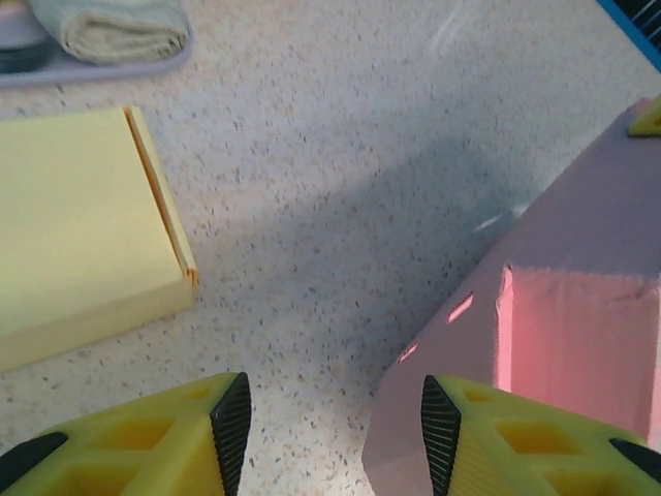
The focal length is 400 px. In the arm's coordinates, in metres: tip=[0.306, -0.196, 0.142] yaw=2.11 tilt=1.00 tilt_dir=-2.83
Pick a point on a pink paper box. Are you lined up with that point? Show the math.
Pink paper box: pixel (554, 320)
Going straight down, the gripper lands at: (252, 428)
Offset right in the picture ≈ 0.062 m
Offset up in the picture ≈ 0.022 m
Picture right, in the arm's axes = (cos(yaw), sin(yaw)) = (cos(2.11), sin(2.11)) = (-0.513, 0.858)
Picture up, in the arm's axes = (-sin(yaw), cos(yaw)) = (-0.858, -0.513)
Move = offset right × picture right + offset up × picture up = 0.062 × (-0.513, 0.858) + 0.022 × (-0.858, -0.513) = (-0.051, 0.042) m
Goal = tip + move = (0.306, -0.196) + (-0.051, 0.042) = (0.255, -0.154) m
Distance to move = √((-0.051)² + 0.042²) = 0.066 m
Lined up (within 0.02 m)? 0.066 ≥ 0.02, so no
